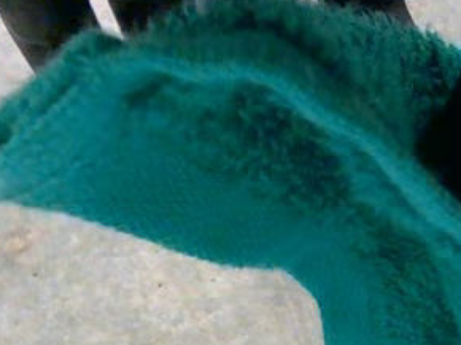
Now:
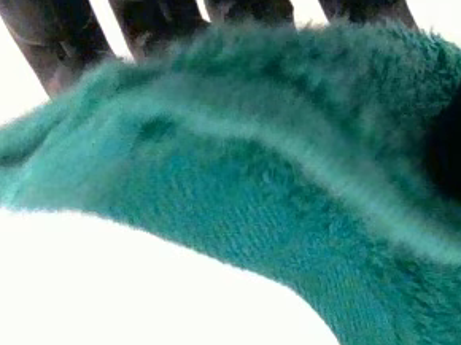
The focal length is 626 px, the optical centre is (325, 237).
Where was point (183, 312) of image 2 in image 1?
out of view
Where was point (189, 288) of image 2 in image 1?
out of view
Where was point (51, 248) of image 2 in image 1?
out of view
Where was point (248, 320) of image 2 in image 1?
out of view
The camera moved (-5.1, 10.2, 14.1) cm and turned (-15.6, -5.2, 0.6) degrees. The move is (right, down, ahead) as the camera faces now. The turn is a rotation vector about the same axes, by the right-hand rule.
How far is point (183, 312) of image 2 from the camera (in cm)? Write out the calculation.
Match in image 1: out of view, so can't triangulate
Depth: about 58.4 cm
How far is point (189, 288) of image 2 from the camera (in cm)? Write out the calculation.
Match in image 1: out of view, so can't triangulate
Depth: about 58.0 cm
